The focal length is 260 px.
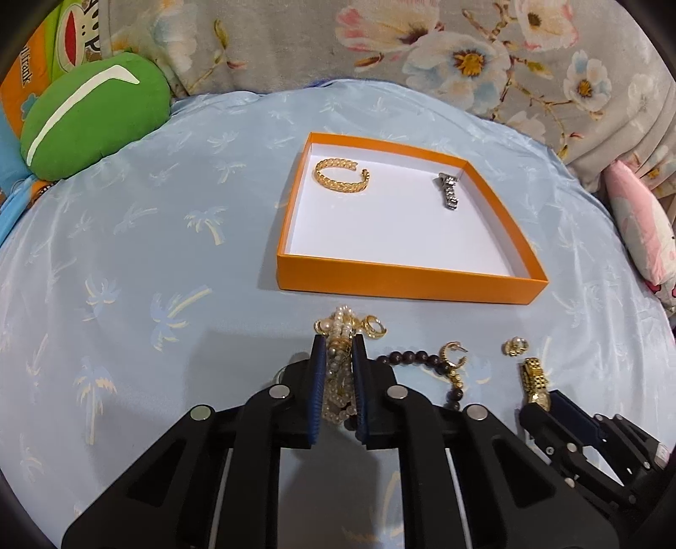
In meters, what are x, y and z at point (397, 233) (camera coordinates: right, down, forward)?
(0.051, -0.035, 0.217)

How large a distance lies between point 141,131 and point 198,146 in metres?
0.192

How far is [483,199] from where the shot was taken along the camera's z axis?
25.6cm

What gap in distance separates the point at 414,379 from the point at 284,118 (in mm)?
390

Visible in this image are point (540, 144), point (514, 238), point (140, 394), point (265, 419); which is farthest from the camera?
point (540, 144)

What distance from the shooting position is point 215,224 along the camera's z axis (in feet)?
0.650

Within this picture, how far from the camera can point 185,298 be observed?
0.150 meters

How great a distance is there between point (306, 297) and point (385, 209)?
124mm

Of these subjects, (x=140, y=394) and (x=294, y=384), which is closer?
(x=294, y=384)

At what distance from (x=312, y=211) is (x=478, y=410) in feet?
0.644

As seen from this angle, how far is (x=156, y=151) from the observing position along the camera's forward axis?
28.1 cm

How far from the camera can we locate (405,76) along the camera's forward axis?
1.282 feet

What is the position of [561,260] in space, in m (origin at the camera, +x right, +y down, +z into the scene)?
(0.276, -0.017, 0.233)

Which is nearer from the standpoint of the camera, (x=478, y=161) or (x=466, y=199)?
(x=466, y=199)

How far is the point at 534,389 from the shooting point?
0.415 ft

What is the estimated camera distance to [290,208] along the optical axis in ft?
0.581

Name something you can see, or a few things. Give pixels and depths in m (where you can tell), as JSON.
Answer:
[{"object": "pink pillow", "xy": [642, 237]}, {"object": "black bead bracelet", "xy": [421, 357]}, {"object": "pearl bracelet", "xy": [340, 333]}, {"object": "orange box", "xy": [406, 283], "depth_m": 0.158}, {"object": "gold cuff bracelet", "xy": [341, 174]}, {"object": "green cushion", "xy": [91, 120]}]

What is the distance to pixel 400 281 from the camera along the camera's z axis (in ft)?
0.512
